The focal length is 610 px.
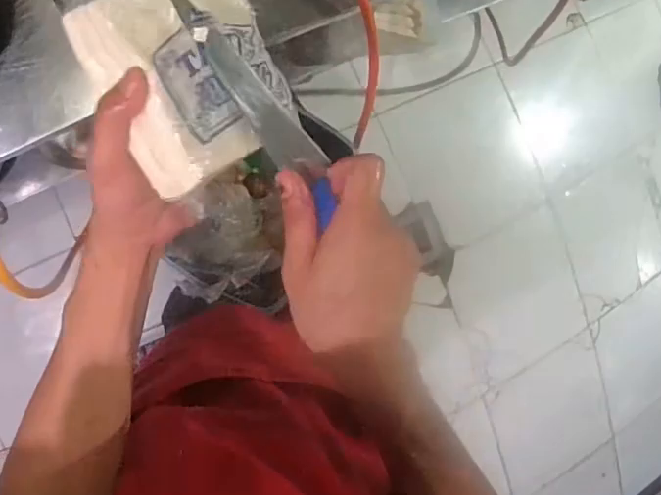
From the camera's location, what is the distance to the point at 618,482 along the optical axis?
1787 millimetres

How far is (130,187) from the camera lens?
0.337 metres

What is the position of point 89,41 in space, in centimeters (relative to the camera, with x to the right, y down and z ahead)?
(-13.0, -11.6, 30.2)

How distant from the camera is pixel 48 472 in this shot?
1.117 feet

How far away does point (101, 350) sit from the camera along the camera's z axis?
14.29 inches

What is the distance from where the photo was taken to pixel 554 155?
5.558ft

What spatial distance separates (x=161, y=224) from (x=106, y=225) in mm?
36

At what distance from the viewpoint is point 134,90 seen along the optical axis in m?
0.307

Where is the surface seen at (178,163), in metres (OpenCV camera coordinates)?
(-0.082, -0.046, 0.319)

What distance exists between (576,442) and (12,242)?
1692 millimetres

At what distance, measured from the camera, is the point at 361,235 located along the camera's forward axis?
356 millimetres

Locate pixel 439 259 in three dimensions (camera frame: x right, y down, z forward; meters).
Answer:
(0.290, 0.033, 1.585)

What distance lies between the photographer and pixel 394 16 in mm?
1238

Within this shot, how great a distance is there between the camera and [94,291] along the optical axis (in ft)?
1.179
